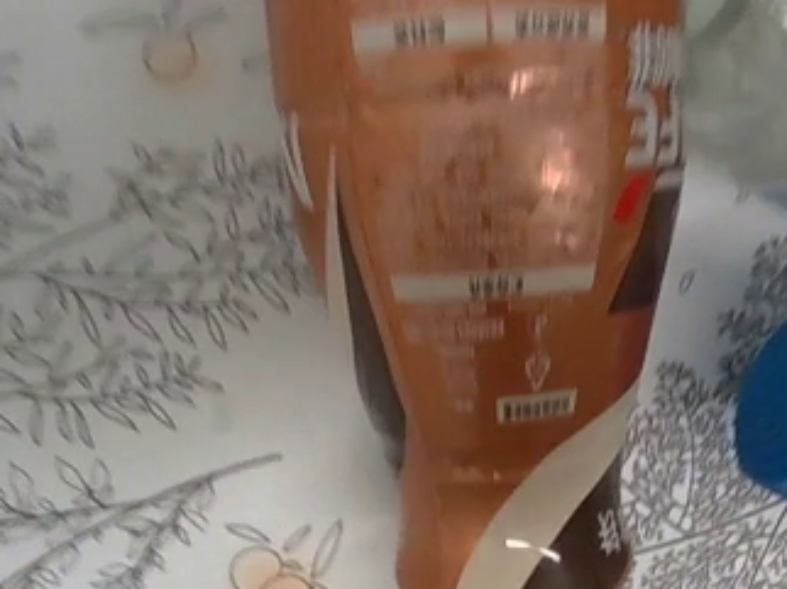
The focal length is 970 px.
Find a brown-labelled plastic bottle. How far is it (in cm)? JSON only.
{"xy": [477, 147], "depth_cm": 11.5}
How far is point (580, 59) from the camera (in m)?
0.12
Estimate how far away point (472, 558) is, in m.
0.13
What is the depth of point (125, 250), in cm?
15.8
